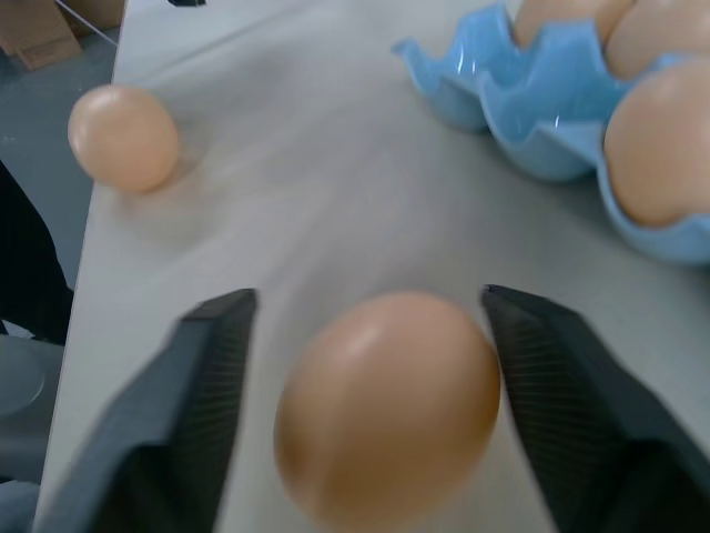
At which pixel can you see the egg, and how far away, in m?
(388,405), 0.074 m

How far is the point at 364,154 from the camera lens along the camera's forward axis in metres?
0.181

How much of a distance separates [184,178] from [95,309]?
0.232 ft

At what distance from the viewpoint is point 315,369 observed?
0.080 meters

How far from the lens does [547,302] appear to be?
0.285ft

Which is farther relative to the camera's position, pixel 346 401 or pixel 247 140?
pixel 247 140

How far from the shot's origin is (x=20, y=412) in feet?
0.957

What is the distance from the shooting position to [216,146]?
20.5 cm

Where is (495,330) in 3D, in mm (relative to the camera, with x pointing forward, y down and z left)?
(97, 14, -32)

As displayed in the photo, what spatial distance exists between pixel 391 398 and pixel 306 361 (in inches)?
0.74

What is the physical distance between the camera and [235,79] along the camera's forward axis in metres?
0.245

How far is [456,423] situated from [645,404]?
0.092 ft

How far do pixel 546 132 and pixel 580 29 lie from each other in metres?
0.054

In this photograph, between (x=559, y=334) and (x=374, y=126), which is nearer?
(x=559, y=334)

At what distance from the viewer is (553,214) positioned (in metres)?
0.141

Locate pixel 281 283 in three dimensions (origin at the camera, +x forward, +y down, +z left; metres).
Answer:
(0.144, 0.006, 0.022)

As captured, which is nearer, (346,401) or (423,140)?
(346,401)

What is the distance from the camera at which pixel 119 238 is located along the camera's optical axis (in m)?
0.173
